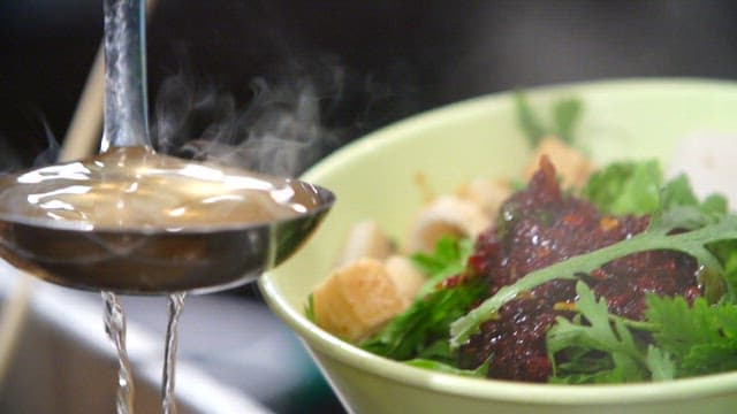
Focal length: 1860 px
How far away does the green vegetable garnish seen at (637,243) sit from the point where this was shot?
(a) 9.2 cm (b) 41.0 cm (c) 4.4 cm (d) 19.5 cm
b
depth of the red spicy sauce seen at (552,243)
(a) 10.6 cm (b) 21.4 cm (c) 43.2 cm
c
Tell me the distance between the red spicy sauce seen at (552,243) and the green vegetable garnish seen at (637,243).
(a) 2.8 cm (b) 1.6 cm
a
